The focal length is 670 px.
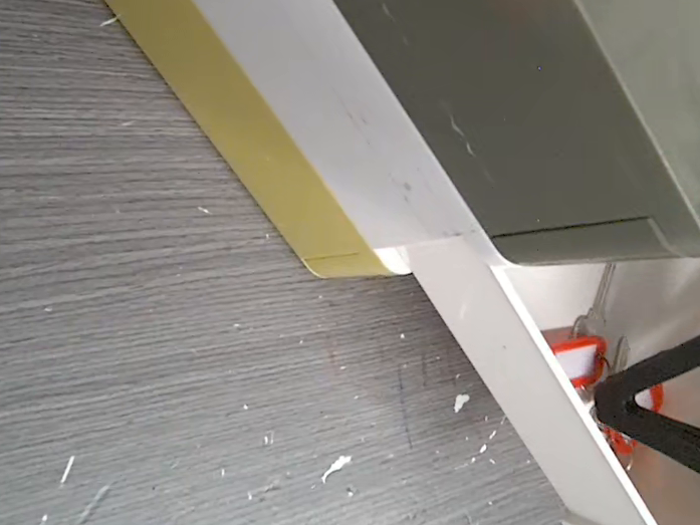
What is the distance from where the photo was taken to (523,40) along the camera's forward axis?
5.39 inches

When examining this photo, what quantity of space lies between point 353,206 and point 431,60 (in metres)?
0.091

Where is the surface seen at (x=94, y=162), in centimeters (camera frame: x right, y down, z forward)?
(-10.2, -4.0, 28.9)

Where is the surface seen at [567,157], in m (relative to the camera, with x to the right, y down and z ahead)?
(0.051, -0.023, 0.151)

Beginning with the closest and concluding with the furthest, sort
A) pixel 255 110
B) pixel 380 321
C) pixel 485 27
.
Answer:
1. pixel 485 27
2. pixel 255 110
3. pixel 380 321

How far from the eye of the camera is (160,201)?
0.983ft

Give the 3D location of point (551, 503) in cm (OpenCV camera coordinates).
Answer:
(12.0, 12.9, 39.4)

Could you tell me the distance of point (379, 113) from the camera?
195 millimetres

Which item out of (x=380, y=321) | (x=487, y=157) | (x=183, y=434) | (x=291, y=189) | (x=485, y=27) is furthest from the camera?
(x=380, y=321)

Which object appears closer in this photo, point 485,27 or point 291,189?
point 485,27

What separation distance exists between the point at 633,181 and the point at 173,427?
22.2 centimetres

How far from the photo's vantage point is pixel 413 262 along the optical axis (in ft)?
0.830

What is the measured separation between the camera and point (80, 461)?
0.284 meters

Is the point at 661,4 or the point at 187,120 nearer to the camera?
the point at 661,4

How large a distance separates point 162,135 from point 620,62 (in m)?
0.220

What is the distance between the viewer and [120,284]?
291 millimetres

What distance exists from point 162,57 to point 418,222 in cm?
13.5

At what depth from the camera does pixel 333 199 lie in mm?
256

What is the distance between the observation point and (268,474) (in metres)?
0.317

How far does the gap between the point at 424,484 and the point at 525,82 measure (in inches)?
9.99

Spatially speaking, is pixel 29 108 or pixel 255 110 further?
pixel 29 108

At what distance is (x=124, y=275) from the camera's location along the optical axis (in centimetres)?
29.2
